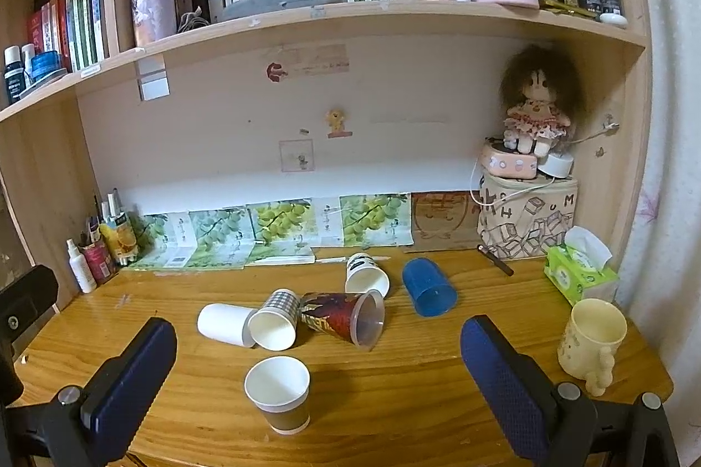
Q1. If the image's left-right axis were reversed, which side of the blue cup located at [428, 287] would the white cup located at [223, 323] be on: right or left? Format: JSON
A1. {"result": "right"}

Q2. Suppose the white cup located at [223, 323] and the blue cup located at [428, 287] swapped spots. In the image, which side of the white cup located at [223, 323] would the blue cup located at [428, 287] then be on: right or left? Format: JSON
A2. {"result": "left"}

